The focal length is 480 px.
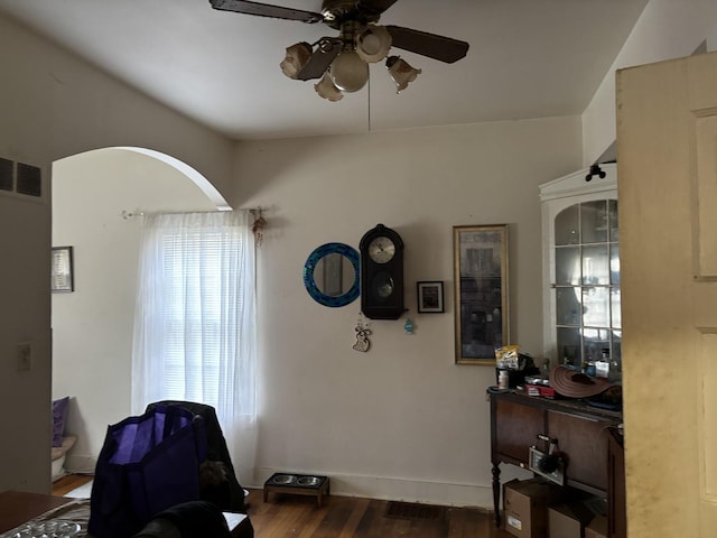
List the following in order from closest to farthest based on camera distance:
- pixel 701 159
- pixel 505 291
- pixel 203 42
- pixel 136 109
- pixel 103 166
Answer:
1. pixel 701 159
2. pixel 203 42
3. pixel 136 109
4. pixel 505 291
5. pixel 103 166

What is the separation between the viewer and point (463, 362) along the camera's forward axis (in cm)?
306

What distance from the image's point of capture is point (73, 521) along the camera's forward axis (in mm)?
1221

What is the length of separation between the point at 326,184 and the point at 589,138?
166 cm

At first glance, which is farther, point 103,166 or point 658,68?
point 103,166

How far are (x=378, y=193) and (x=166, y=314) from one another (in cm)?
173

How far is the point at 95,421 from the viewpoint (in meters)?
3.63

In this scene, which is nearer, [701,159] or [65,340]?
[701,159]

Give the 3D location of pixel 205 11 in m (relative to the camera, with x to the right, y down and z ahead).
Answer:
(-0.56, -0.95, 1.78)

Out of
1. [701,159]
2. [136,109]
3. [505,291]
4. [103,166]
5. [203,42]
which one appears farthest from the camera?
[103,166]

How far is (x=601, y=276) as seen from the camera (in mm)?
2600

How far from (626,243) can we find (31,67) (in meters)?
2.21

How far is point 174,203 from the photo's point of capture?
11.7 ft

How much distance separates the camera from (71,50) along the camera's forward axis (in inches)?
81.4

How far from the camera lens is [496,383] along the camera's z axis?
2961 millimetres

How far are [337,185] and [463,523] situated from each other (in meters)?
2.25

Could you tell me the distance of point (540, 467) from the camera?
238 cm

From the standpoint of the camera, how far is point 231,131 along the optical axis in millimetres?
3244

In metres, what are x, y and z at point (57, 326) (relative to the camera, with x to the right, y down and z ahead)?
(-2.31, 0.44, 3.71)

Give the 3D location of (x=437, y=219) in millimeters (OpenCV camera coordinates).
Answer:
(515, -325, 3150)

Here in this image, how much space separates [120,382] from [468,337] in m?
2.57

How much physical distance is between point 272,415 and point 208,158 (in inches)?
71.0

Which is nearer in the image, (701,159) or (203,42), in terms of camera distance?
(701,159)
